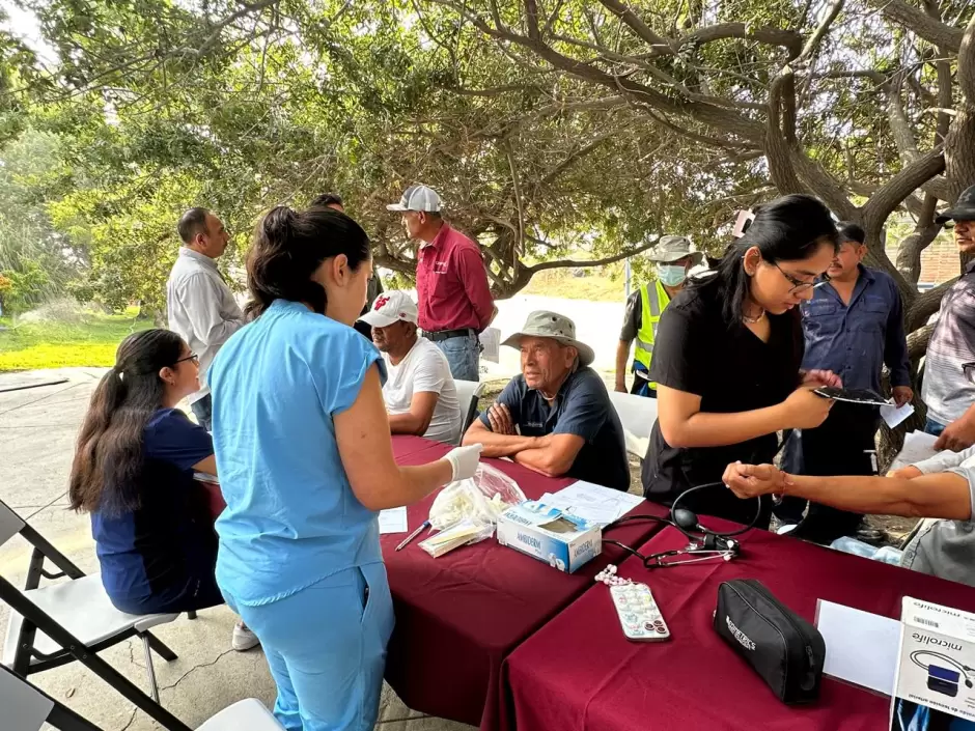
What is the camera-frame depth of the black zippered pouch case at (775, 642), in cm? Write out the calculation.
Opposite edges: (719, 585), (819, 692)
Real size across the line of sight ≈ 27.3 cm
Size in pixels = √((819 − 719)² + (692 − 585)²) = 146 px
Focal length ≈ 550 px
Distance = focal length × real size ÷ size in pixels = 550 × 27.3 ÷ 146 = 102.8 cm
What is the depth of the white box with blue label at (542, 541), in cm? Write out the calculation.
Opposite edges: (502, 512), (599, 554)
Real size across the line of sight ≈ 28.9 cm
Size in pixels = √((599 − 502)² + (554 − 512)²) = 106 px
Distance = focal length × real size ÷ size in pixels = 550 × 28.9 ÷ 106 = 150.0 cm
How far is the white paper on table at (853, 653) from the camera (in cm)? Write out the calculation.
Opposite edges: (816, 622), (900, 645)
Real size across the line of sight ≈ 17.5 cm
Size in pixels = √((900 − 816)² + (645 − 622)²) = 87 px
Distance = focal length × real size ÷ size in pixels = 550 × 17.5 ÷ 87 = 110.6 cm
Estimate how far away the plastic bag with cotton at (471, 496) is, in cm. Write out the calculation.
Opposite edges: (432, 529), (509, 476)
Real size across the line of sight ≈ 30.1 cm
Size in pixels = √((509 − 432)² + (529 − 476)²) = 93 px
Distance = focal length × real size ÷ size in pixels = 550 × 30.1 ÷ 93 = 178.0 cm
